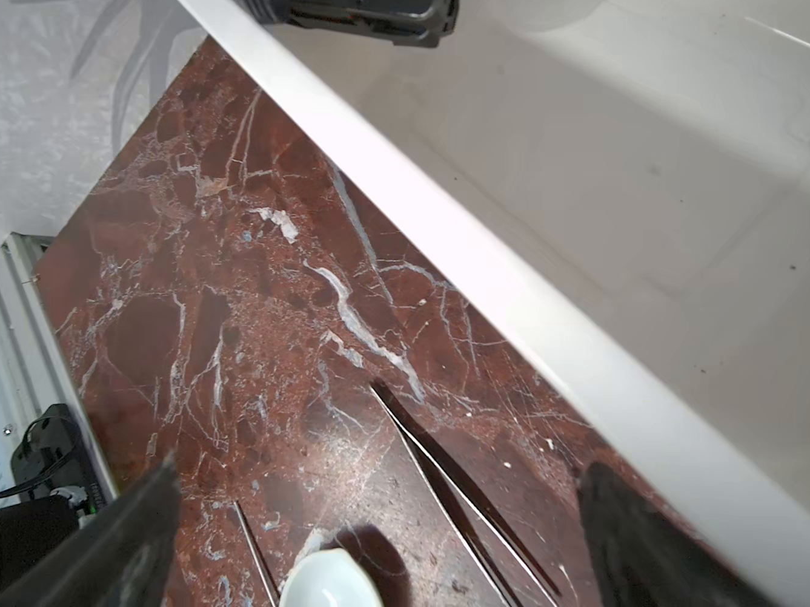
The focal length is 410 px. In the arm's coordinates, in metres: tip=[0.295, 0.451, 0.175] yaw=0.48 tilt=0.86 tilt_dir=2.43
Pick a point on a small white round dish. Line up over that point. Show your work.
Small white round dish: at (326, 580)
Where the gripper would land: (481, 423)
Offset right in the image ≈ -0.090 m
Offset up in the image ≈ -0.077 m
Image right, in the arm's axes = (cos(yaw), sin(yaw)) = (cos(0.48), sin(0.48)) = (0.887, 0.462)
Image up, in the arm's axes = (-sin(yaw), cos(yaw)) = (-0.462, 0.887)
Move = offset right × image right + offset up × image up = -0.090 × (0.887, 0.462) + (-0.077) × (-0.462, 0.887) = (-0.044, -0.110) m
New position = tip + move = (0.295, 0.451) + (-0.044, -0.110) = (0.251, 0.341) m
Length of the move = √((-0.044)² + (-0.110)²) = 0.118 m
Already lined up (within 0.02 m)? 0.118 ≥ 0.02, so no
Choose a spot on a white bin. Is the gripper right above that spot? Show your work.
White bin: at (674, 169)
Where the gripper would land: (481, 423)
Offset right in the image ≈ 0.117 m
Offset up in the image ≈ 0.125 m
Image right, in the arm's axes = (cos(yaw), sin(yaw)) = (cos(0.48), sin(0.48)) = (0.887, 0.462)
Image up, in the arm's axes = (-sin(yaw), cos(yaw)) = (-0.462, 0.887)
Move = offset right × image right + offset up × image up = 0.117 × (0.887, 0.462) + 0.125 × (-0.462, 0.887) = (0.046, 0.165) m
New position = tip + move = (0.295, 0.451) + (0.046, 0.165) = (0.341, 0.616) m
Length of the move = √(0.046² + 0.165²) = 0.171 m
Lined up (within 0.02 m)? 0.171 ≥ 0.02, so no
